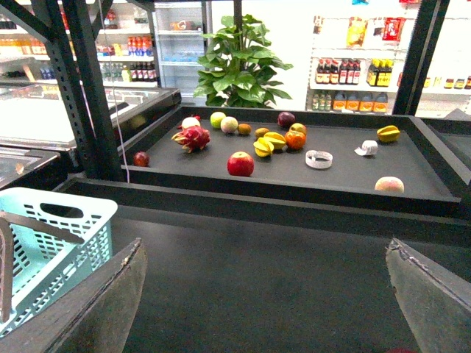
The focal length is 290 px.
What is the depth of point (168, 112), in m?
1.477
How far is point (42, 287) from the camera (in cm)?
42.7
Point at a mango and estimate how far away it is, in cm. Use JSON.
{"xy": [388, 132], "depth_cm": 125.1}
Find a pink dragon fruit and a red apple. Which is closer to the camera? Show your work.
Pink dragon fruit: at (193, 137), depth ≈ 118.3 cm
Red apple: at (241, 164), depth ≈ 101.1 cm
Depths: 101.1 < 118.3
Closer to the camera: red apple
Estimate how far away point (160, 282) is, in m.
0.629
